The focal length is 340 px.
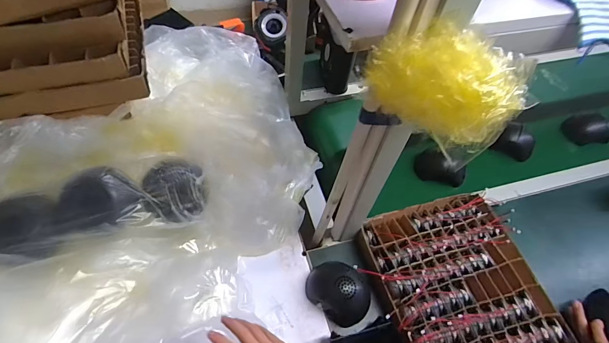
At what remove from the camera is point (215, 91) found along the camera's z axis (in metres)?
0.836

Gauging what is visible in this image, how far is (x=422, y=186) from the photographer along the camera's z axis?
89.1 centimetres

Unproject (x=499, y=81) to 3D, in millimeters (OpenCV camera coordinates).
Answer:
(165, -76, 291)

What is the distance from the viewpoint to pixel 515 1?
442 mm

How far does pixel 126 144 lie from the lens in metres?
0.694

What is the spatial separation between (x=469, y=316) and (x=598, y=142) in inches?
29.83

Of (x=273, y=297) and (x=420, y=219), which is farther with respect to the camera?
(x=420, y=219)

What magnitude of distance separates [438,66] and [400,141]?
0.625 feet

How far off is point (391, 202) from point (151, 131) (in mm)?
656

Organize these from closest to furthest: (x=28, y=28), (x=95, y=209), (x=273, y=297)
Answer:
(x=28, y=28) < (x=95, y=209) < (x=273, y=297)

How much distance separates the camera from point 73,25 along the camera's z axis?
0.544 meters

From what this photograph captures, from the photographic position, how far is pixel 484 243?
29.74 inches

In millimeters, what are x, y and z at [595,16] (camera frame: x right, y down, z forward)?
(364, -194, 433)

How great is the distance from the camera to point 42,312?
1.630ft

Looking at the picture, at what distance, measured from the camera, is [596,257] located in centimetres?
85.3

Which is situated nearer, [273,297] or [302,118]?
[273,297]

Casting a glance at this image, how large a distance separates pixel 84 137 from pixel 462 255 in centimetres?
78.1

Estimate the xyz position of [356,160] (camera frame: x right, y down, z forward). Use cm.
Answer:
(8.0, -1.6, 52.0)

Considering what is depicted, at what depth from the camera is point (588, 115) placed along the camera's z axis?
3.465 ft

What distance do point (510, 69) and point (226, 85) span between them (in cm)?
67.5

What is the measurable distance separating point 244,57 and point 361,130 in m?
0.513

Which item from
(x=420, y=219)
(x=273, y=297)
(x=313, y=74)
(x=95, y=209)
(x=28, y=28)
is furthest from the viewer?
(x=313, y=74)

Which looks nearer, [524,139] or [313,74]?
[524,139]
